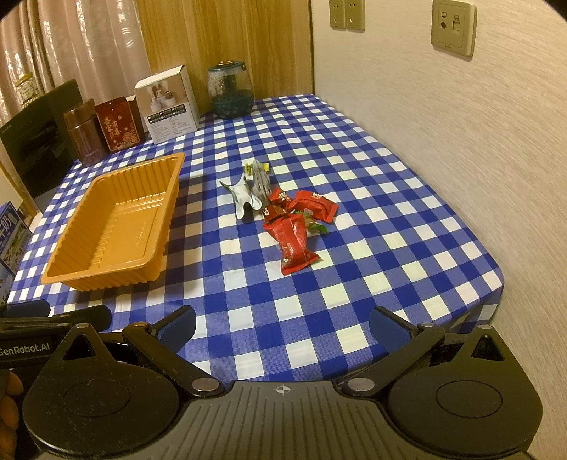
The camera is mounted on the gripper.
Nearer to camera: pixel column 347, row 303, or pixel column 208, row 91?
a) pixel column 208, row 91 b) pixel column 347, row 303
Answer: b) pixel column 347, row 303
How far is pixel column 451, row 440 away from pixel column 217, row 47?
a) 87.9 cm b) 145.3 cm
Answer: a) 87.9 cm
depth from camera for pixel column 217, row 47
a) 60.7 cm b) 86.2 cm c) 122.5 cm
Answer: a) 60.7 cm
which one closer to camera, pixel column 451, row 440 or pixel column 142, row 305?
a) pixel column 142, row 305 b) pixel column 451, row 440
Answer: b) pixel column 451, row 440
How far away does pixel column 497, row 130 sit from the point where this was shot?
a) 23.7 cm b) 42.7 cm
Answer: a) 23.7 cm
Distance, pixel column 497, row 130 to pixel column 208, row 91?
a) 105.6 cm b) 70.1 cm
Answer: b) 70.1 cm
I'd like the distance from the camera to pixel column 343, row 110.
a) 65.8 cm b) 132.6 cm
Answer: a) 65.8 cm
